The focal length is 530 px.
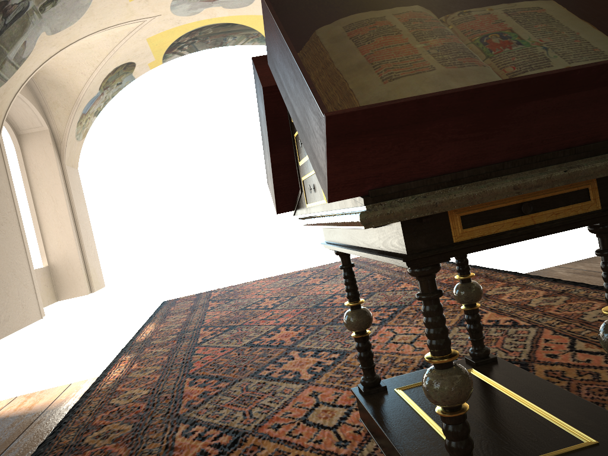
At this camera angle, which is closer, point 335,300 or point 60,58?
point 335,300

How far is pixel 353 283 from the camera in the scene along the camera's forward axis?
9.09ft

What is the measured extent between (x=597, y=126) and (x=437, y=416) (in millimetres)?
1430

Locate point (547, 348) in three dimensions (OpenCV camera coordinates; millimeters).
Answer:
(1561, 707, 3372)

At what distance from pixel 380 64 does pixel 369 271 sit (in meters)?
7.26

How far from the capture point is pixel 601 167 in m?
1.45

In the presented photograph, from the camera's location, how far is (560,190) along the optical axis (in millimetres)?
1601

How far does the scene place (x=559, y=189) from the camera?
1.60 metres

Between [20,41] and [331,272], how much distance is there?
8346 millimetres

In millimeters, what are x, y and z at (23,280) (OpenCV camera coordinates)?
(-6176, 925, 11589)

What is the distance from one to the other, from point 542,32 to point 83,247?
17186 mm

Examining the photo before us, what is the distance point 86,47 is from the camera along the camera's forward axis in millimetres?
14701

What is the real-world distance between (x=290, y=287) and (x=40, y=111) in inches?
452

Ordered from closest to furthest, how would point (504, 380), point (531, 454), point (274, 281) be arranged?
point (531, 454), point (504, 380), point (274, 281)

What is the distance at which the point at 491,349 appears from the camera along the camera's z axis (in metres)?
3.59

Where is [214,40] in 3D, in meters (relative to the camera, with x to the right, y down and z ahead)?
(-3.06, -6.78, 18.03)

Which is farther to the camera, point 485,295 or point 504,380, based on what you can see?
point 485,295

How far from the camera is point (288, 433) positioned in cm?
293

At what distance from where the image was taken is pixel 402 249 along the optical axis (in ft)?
5.17

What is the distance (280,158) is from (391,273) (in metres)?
5.46

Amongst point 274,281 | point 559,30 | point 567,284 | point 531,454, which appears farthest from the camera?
point 274,281

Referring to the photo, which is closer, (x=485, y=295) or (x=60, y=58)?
(x=485, y=295)

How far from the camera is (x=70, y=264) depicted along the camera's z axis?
16.4m
